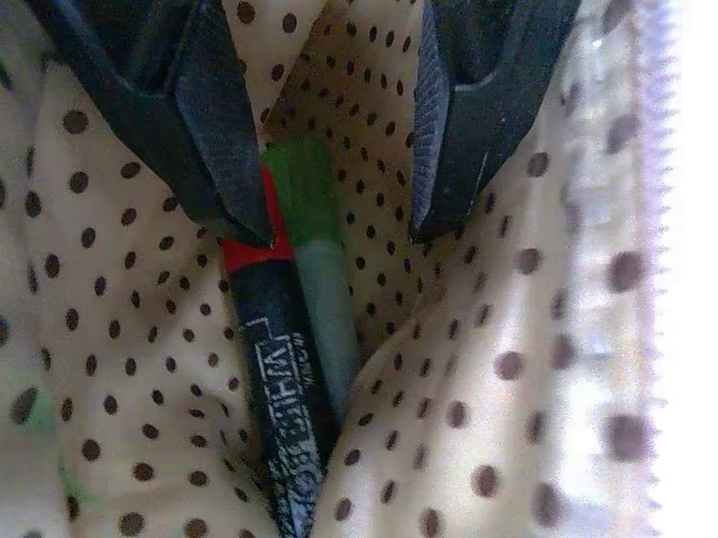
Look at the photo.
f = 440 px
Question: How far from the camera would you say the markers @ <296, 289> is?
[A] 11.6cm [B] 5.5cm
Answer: [A]

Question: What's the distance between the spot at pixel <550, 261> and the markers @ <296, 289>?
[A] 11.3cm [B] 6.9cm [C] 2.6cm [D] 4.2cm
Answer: [B]

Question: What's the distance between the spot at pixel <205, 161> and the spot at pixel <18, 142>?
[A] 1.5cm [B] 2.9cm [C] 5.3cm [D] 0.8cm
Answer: [B]

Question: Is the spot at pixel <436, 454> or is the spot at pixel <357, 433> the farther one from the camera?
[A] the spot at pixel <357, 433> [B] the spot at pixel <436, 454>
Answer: [A]

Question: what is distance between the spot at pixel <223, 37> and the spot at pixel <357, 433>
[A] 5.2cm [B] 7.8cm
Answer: [B]

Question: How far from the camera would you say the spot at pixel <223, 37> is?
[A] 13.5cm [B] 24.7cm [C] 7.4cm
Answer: [C]

